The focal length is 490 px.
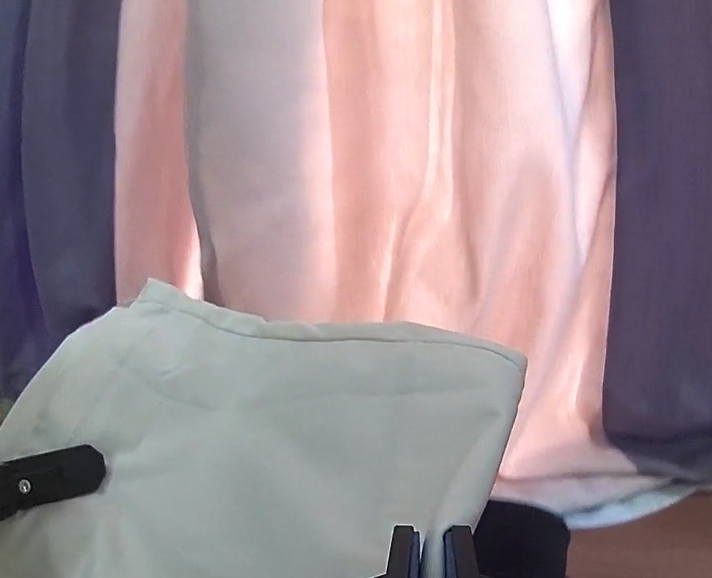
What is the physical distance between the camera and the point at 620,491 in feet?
1.206

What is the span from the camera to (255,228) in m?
0.346

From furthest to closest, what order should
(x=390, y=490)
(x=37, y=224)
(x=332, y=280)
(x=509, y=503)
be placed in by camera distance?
(x=37, y=224)
(x=332, y=280)
(x=509, y=503)
(x=390, y=490)

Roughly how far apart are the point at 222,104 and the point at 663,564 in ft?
1.572

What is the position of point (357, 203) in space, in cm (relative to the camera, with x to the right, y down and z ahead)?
(0.0, -6.6, 38.0)

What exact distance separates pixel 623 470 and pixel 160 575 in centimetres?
39.7

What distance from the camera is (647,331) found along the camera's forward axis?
0.357 metres

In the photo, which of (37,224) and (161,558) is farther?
(37,224)

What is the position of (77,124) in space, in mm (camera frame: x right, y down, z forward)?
(-317, -204, 481)

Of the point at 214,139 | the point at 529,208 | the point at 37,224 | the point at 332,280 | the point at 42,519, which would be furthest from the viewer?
the point at 37,224

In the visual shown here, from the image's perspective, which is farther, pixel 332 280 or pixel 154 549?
pixel 332 280

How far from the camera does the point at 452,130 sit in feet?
1.038

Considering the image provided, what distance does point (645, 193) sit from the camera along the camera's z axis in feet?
1.128

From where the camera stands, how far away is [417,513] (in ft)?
0.403

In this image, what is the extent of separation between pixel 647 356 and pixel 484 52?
0.272 metres

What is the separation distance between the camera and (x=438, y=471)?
132mm

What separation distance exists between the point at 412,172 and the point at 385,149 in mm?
28

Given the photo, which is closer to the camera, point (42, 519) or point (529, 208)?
point (42, 519)

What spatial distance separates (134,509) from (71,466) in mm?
31

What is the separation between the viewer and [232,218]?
342 millimetres

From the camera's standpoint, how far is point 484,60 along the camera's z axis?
276 mm

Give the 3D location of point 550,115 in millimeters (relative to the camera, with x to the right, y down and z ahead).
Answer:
(114, -113, 278)

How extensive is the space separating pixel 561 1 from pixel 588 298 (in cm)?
24.0
